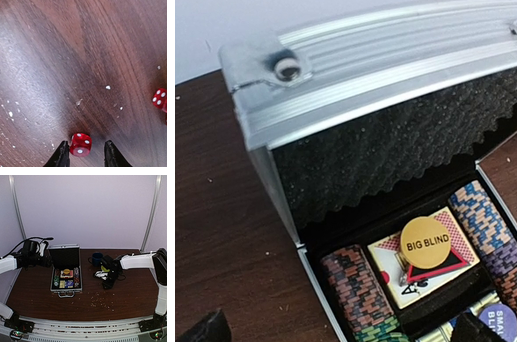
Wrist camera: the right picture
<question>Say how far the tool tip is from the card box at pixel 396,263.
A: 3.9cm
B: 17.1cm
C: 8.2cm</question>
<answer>B: 17.1cm</answer>
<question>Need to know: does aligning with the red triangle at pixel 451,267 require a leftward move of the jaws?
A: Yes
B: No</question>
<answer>B: No</answer>
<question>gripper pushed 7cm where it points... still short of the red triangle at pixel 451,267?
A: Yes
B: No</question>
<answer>A: Yes</answer>
